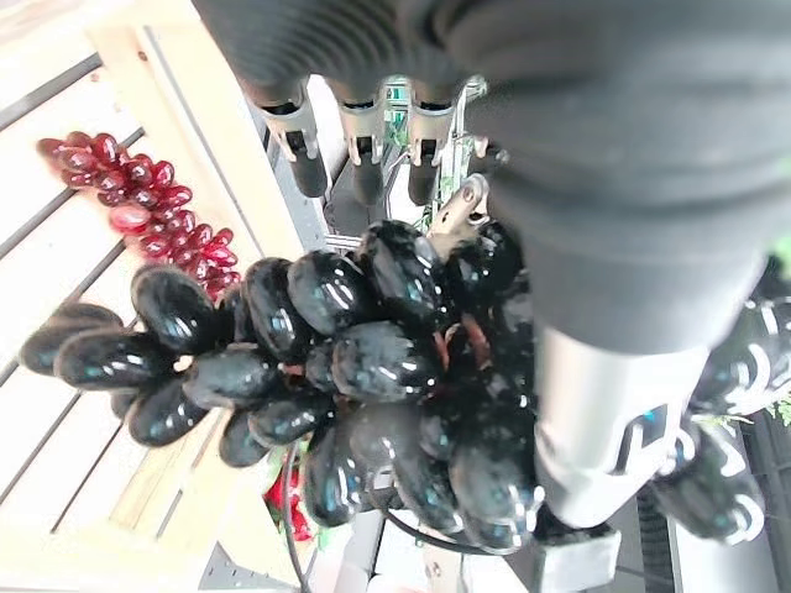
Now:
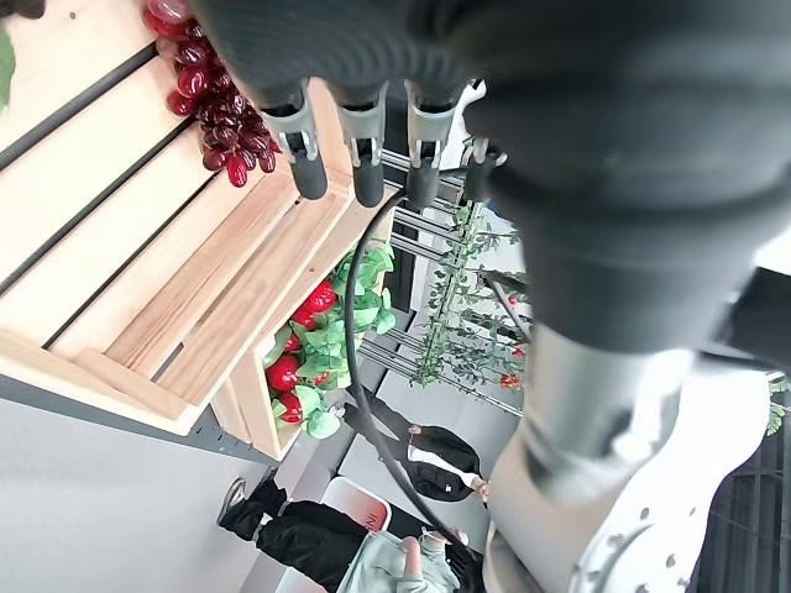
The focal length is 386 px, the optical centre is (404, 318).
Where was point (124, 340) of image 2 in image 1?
[125, 501]
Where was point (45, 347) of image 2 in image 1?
[53, 531]
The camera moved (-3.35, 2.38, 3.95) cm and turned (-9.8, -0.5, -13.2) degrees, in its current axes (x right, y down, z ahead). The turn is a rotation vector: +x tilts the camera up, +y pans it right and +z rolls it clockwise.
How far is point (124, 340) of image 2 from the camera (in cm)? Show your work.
In image 1: (125, 501)
Lens distortion: small
Without the rotation = (125, 501) rotated by (9.8, 0.5, 13.2) degrees = (118, 363)
Parallax in y = 363 − 340 = 23 px
Pixels from centre = 363 − 318 = 45 px
Depth = (focal length × move down − pixels from centre × move ahead) ÷ parallax = (386 × 2.38 − 45 × 3.95) ÷ 23 = (918.68 − 177.75) ÷ 23 = 740.93 ÷ 23 = 32.2 cm
